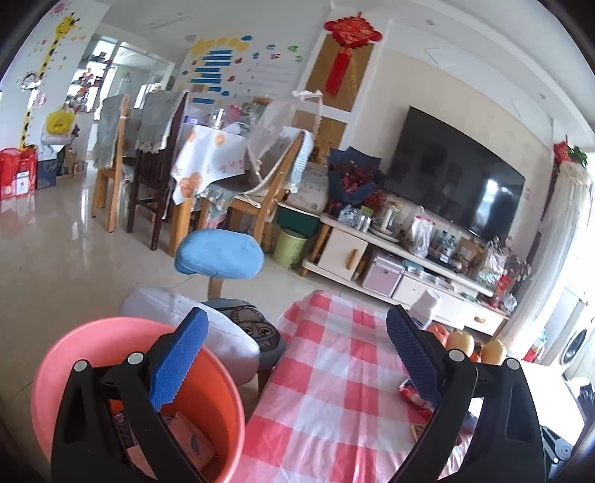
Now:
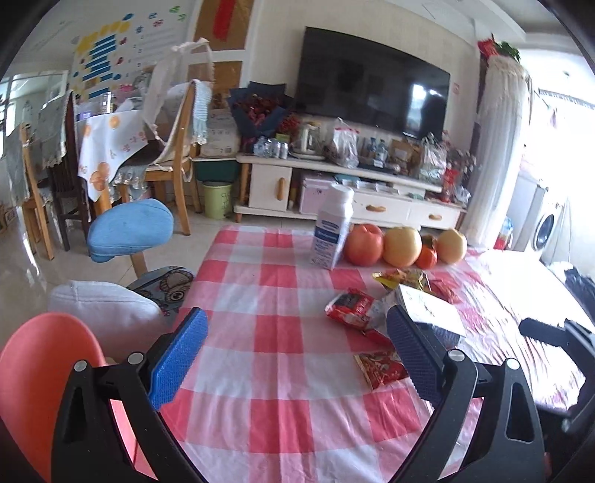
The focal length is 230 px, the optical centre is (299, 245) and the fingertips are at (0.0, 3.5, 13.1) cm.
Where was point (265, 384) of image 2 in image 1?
[349, 433]
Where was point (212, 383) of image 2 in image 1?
[309, 425]
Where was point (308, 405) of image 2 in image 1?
[375, 453]
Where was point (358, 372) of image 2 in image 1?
[411, 437]
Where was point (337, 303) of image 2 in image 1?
[406, 384]
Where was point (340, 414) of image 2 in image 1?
[395, 464]
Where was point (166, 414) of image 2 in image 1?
[267, 444]
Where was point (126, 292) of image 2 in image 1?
[232, 326]
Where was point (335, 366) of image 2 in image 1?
[397, 430]
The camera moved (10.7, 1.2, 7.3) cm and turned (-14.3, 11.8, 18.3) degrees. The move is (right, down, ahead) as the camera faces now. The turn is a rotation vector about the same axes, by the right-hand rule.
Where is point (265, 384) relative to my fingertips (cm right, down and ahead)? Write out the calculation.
In image 1: (349, 433)
Lens distortion: too large to triangulate
Estimated depth ≈ 19.4 cm
Right of the camera ≈ -3.3 cm
Down from the camera ≈ 13.7 cm
From the fingertips = (right, down, depth) − fingertips = (-3.3, 13.7, 19.4) − (0.0, 3.5, 13.1) = (-3.3, 10.2, 6.3) cm
Between the fingers? no
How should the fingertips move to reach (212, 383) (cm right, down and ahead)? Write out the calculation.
In image 1: (309, 425)
Lens distortion: too large to triangulate
Estimated depth ≈ 18.4 cm
Right of the camera ≈ -8.5 cm
Down from the camera ≈ 13.5 cm
From the fingertips = (right, down, depth) − fingertips = (-8.5, 13.5, 18.4) − (0.0, 3.5, 13.1) = (-8.5, 10.0, 5.3) cm
Between the fingers? no
